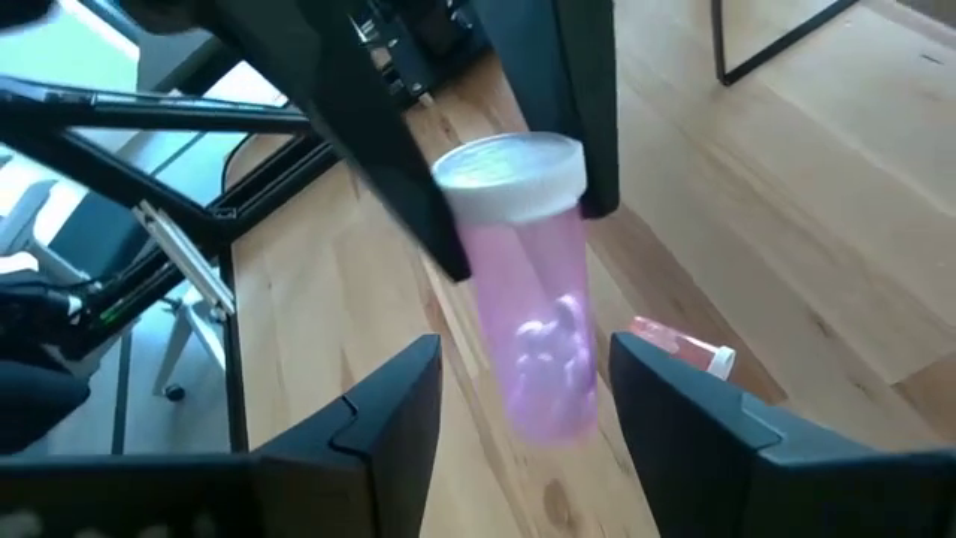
How far left or right should I steer the arm to line up with the white cap near (728, 356)? Report lengths in cm. -> right: 13.0 cm
How much should the hand move up or down, in its own frame, to line up with the white cap near (728, 356)? Report lengths in cm. -> down: 9.2 cm
how far ahead of the gripper tips is the white cap near (728, 356) along its axis
Report lengths in cm. -> 15.0 cm
